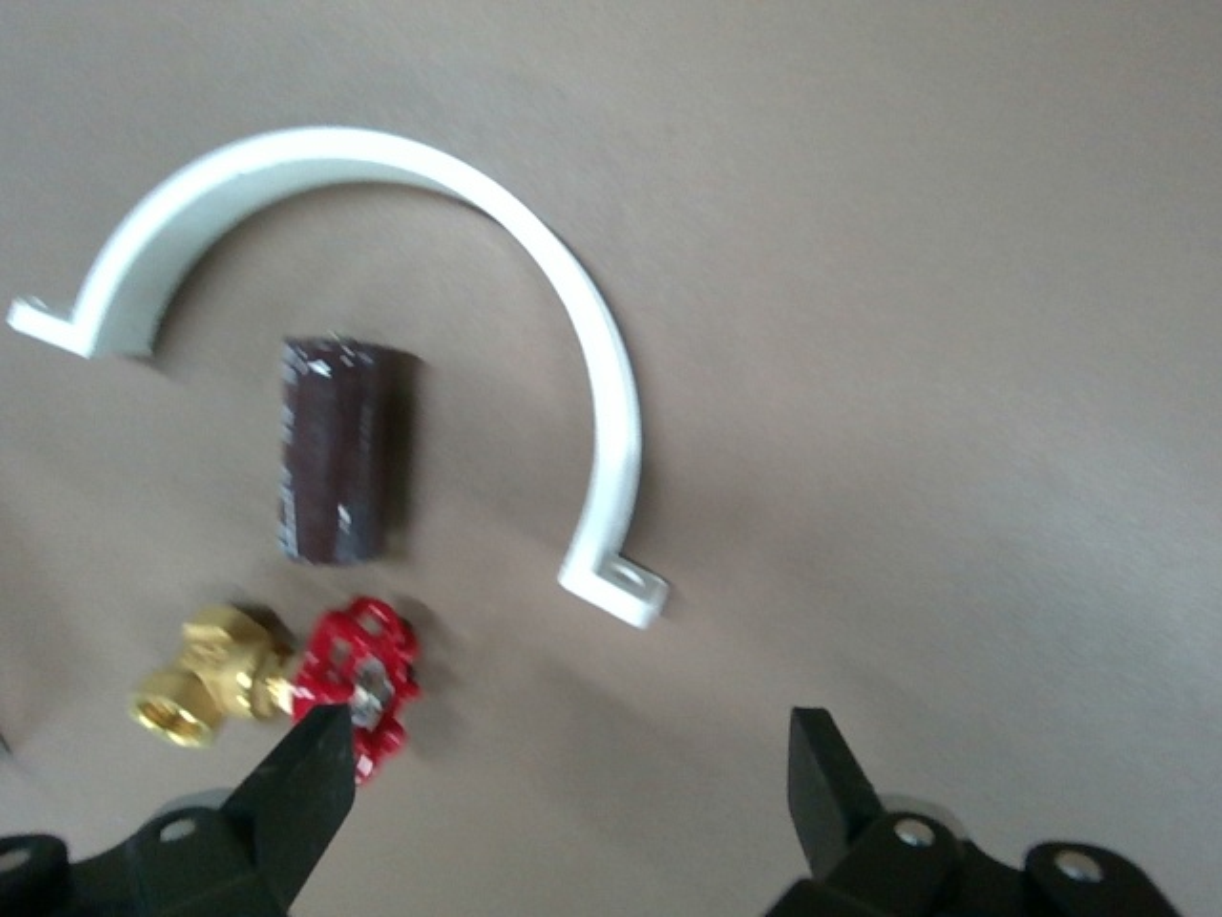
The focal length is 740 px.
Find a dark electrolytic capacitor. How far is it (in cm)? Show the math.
Pixel: (342, 451)
Edge pixels: (341, 565), (349, 338)
Apparent size = √((349 - 341)² + (565 - 338)²) = 227 px
Physical size ≈ 6.3 cm
Depth = focal length · physical size / apparent size = 740 · 6.3 / 227 = 20.5 cm
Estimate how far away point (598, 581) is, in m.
0.198
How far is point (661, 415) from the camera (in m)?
0.215
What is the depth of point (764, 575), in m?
0.218
